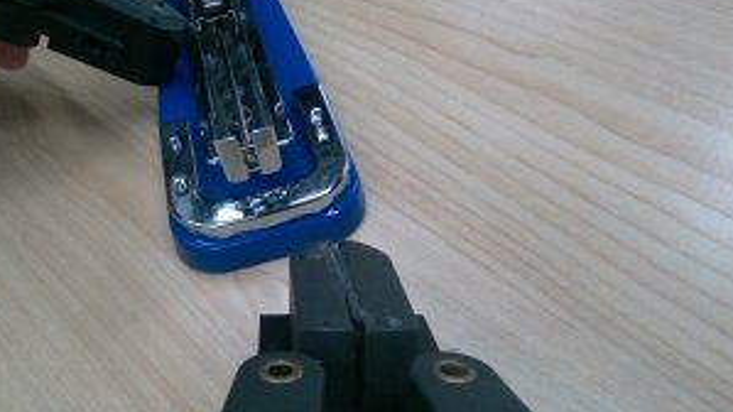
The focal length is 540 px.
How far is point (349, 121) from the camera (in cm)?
18.2
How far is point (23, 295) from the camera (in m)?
0.161
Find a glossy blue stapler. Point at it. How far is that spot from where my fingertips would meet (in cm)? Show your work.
Where the fingertips would meet: pixel (335, 290), depth ≈ 11.2 cm
Glossy blue stapler: pixel (261, 170), depth ≈ 13.8 cm
Forward = object depth - fingertip depth = 13.8 - 11.2 = 2.6 cm
Right of the fingertips ≈ -1.7 cm
Down from the fingertips ≈ -2.9 cm
Straight-line distance = √(forward² + right² + down²) = √(2.6² + (-1.7)² + (-2.9)²) = 4.2 cm
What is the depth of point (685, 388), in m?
0.122
